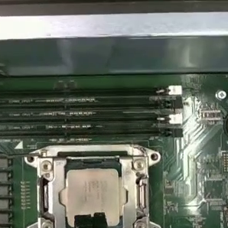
the cover at pixel (44,187) range from camera (m): 0.22
depth to the green board at pixel (212,167) (m): 0.24
camera range to the cpu at pixel (91,191) (m): 0.22
point (210,210) camera depth (m): 0.24
the cover at pixel (44,187) to the cpu at pixel (91,191) straight line (m): 0.04
proximity winner point (8,15) vs point (157,115): point (8,15)
